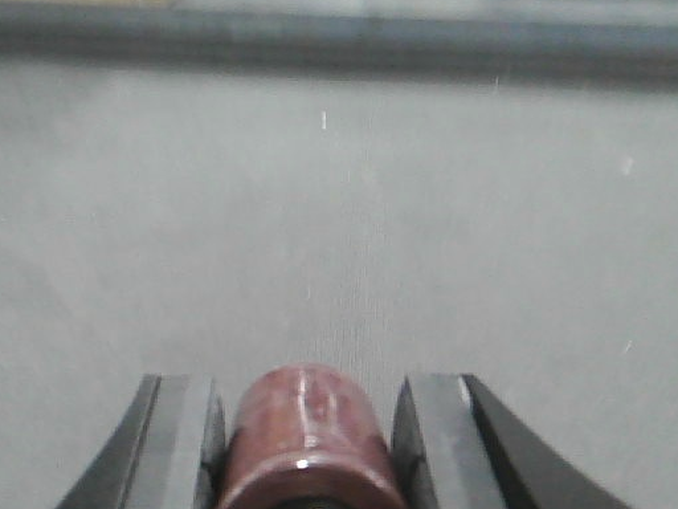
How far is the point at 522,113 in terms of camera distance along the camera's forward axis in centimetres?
72.9

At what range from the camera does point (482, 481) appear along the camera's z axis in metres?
0.087

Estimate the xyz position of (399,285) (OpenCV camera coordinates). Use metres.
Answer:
(0.047, 0.024, 0.512)

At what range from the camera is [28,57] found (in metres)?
0.786

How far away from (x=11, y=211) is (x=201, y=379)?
0.529 meters

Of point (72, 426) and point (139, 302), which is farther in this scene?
point (139, 302)

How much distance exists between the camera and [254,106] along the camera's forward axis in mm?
720

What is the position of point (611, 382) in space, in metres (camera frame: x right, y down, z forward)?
(0.180, 0.085, 0.449)

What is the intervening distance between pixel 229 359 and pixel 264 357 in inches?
0.93

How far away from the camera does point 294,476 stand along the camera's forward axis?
0.305 feet

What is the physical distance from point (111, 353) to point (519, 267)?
318mm

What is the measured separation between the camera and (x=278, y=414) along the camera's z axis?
0.107 meters

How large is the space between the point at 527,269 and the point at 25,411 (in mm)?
379

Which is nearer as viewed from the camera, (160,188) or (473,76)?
(160,188)

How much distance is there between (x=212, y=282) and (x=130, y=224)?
106 millimetres

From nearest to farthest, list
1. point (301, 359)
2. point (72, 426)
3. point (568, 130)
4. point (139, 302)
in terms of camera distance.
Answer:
point (72, 426), point (301, 359), point (139, 302), point (568, 130)

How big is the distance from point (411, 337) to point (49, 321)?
0.260 m

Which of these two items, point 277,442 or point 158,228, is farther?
point 158,228

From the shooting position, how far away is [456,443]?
0.308 ft

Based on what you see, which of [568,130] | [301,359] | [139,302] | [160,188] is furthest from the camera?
[568,130]

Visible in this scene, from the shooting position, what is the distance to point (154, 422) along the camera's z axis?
0.315ft

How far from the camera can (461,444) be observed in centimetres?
9.4

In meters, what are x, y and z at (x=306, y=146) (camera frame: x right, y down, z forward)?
(-0.033, -0.110, 0.662)
